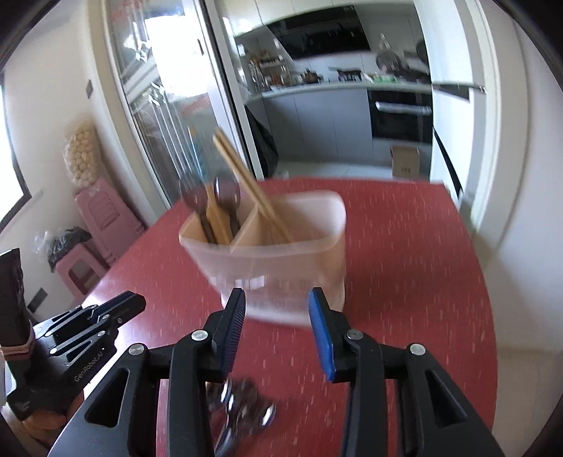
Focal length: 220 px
(1) Of the tabletop seen at [422, 253] and pixel [172, 119], which sits deeper in the scene?
Solution: Farther: pixel [172, 119]
(2) Not the pixel distance, the real one: how far is pixel [227, 152] from pixel [361, 344]?
Solution: About 8.6 in, straight-line.
(3) Depth-wise, pixel [145, 181] or the holder seen at [271, 253]: which comes first?
Solution: The holder seen at [271, 253], by the look of it.
(4) Is the distance from the camera to pixel [361, 344] greater than the distance to pixel [227, 152]? Reply YES or NO.
Solution: NO
(5) Tell me if pixel [314, 376] is beyond 10 in from the camera. Reply YES or NO.
Solution: NO
(6) Compute the depth of pixel [378, 158] in camera coordinates.
Solution: I'd say 66.1 in.
(7) Estimate how far from the lens pixel [304, 311] is.
Solution: Pixel [304, 311] sits about 8.6 in away.
(8) How far off is the holder seen at [271, 253] from the tabletop seen at [422, 253]?
Solution: Close to 9.9 in.
